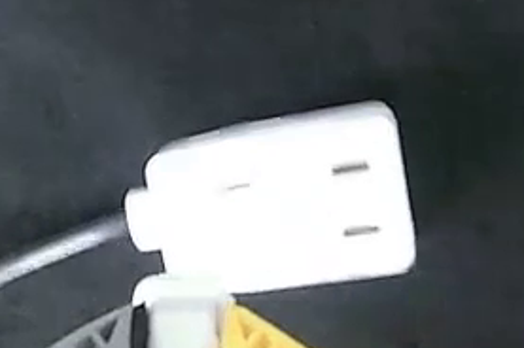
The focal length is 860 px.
The z-distance from the camera to the white plug at pixel [288, 201] is 164mm.
In reality, the white plug at pixel [288, 201] is 33mm wide.
The physical length of the white plug at pixel [288, 201] comes to roughly 56mm.
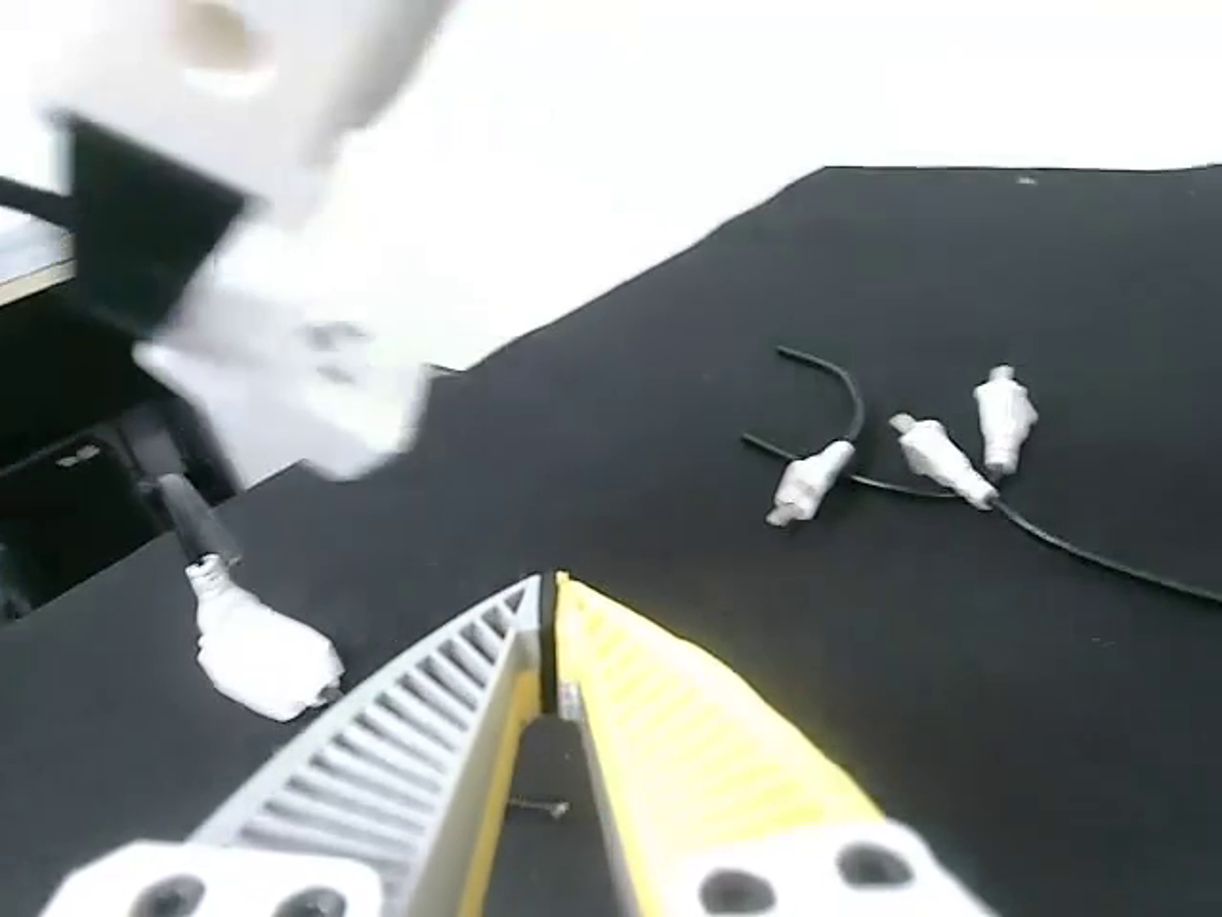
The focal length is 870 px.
The z-distance from the camera to the plug at pixel [808, 478] is 343mm.
In reality, the plug at pixel [808, 478] is 19mm wide.
